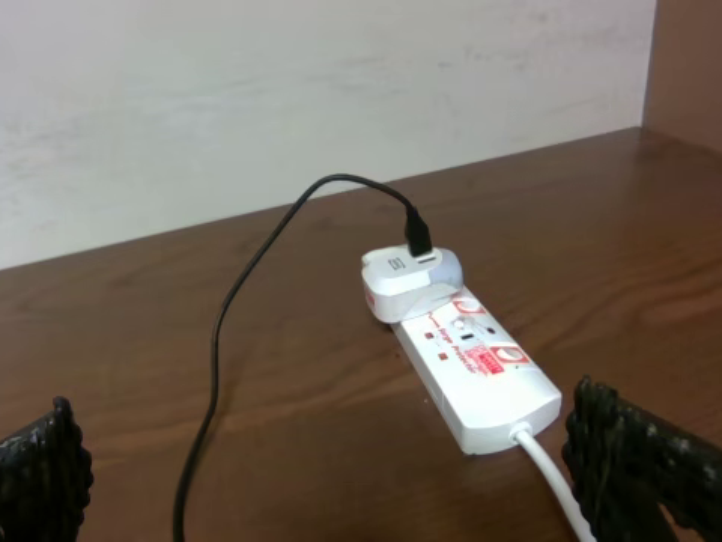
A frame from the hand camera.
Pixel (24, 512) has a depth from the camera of 7 cm.
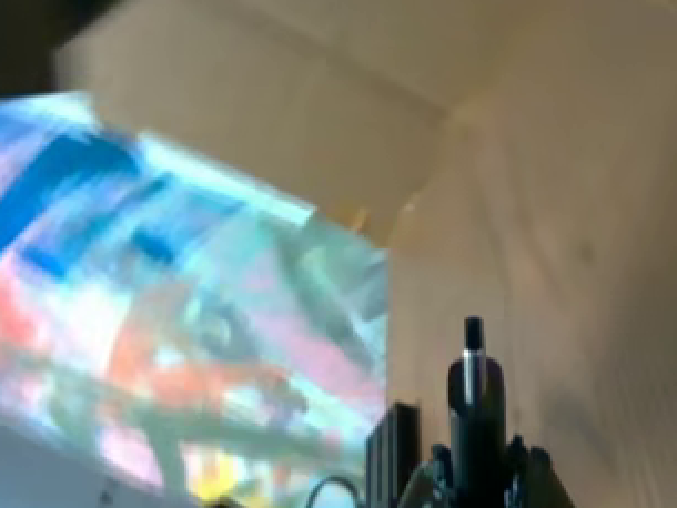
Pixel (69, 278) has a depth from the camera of 109 cm.
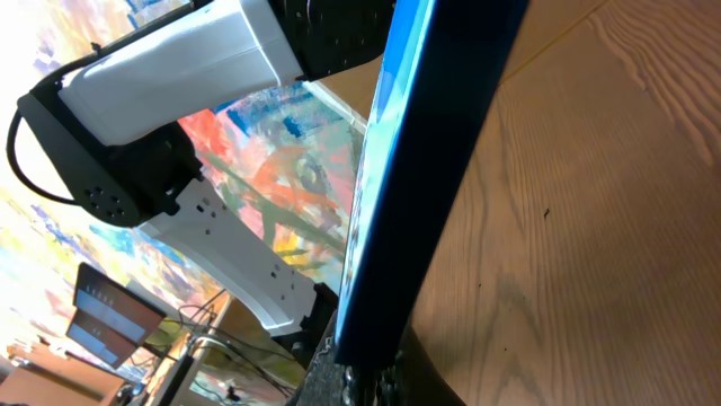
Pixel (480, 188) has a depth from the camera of 59 cm.
